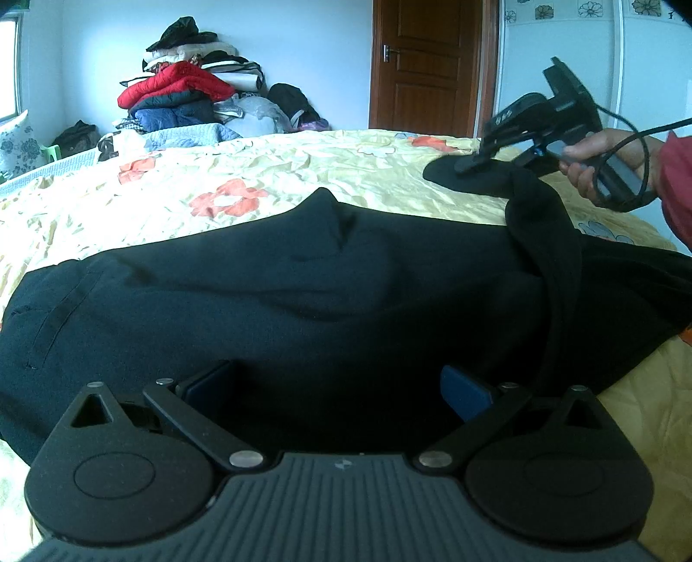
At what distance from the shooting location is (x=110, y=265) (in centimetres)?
18.4

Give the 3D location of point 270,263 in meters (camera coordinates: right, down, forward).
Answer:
(-0.047, -0.018, 0.205)

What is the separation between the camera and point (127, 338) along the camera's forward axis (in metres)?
0.143

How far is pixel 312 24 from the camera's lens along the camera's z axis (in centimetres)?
173.1

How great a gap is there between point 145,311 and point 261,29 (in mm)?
2480

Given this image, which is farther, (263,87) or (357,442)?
(263,87)

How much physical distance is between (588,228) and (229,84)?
2.033 meters

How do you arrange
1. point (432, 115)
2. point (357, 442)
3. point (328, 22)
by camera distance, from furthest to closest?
point (432, 115) > point (328, 22) > point (357, 442)

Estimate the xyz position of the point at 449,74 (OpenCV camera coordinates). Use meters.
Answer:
(0.818, -1.661, 1.974)

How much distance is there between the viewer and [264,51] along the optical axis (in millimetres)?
1804

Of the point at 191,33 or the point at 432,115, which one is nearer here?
the point at 191,33

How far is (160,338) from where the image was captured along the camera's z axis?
0.479ft

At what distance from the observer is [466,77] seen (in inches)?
77.97

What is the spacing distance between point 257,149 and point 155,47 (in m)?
1.768

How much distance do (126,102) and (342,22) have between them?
1.582 m

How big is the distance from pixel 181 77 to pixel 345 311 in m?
1.809

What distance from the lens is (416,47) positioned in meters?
1.849

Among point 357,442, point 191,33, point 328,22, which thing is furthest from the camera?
point 328,22

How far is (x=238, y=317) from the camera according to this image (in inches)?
6.26

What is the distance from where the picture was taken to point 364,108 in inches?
85.56

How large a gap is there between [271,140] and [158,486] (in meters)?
0.649

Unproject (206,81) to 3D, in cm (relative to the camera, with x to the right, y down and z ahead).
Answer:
(-76.9, -118.9, 143.1)
